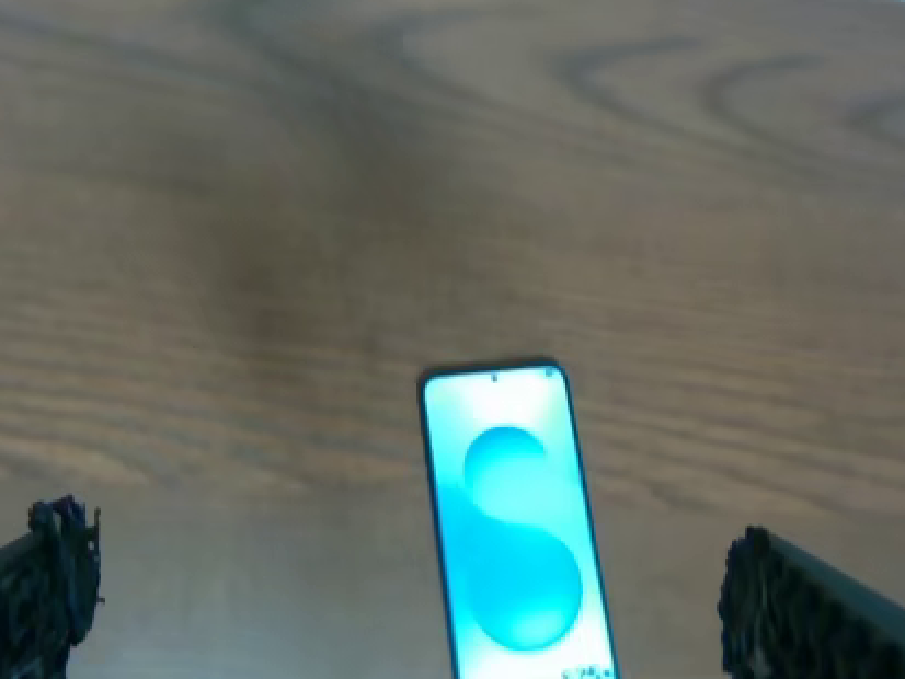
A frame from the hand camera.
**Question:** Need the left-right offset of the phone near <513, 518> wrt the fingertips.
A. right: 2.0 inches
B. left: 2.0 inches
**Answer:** A

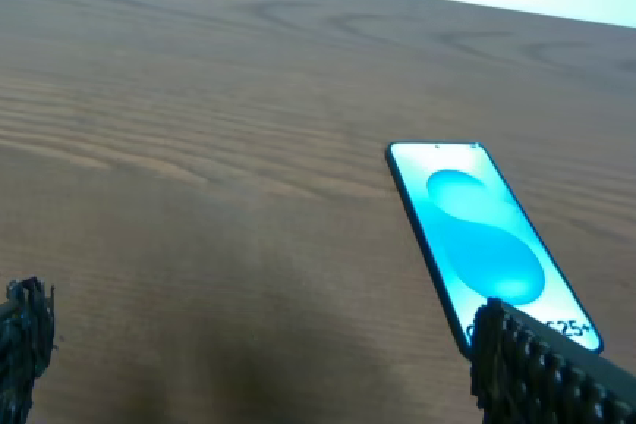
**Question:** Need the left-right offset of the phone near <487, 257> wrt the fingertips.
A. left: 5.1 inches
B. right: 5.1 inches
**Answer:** B

